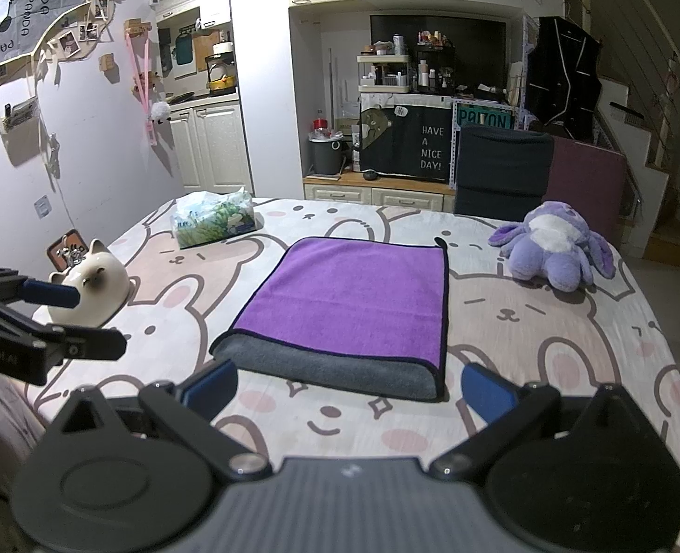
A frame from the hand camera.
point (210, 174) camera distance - 271.0 cm
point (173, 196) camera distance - 135.6 cm
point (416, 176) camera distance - 226.8 cm
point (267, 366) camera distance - 41.8 cm
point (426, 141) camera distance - 211.3 cm
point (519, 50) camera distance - 156.8 cm
